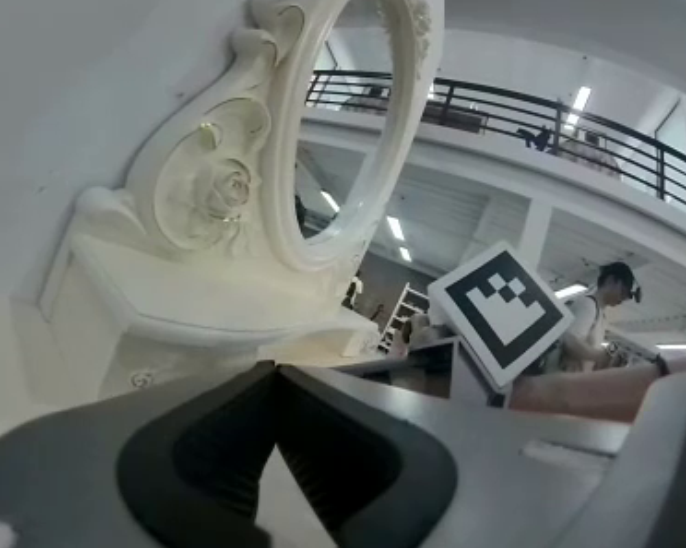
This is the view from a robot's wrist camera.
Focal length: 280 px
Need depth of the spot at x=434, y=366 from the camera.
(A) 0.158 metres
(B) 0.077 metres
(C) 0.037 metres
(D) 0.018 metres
A
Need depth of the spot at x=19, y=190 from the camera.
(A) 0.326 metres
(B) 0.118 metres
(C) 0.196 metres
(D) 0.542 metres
B
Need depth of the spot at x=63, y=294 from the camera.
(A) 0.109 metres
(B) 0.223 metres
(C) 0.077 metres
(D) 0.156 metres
D
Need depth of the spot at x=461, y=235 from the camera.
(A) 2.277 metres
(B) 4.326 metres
B
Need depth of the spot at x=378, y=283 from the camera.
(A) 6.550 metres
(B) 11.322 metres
A
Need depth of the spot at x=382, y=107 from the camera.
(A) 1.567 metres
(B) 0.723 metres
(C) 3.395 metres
C
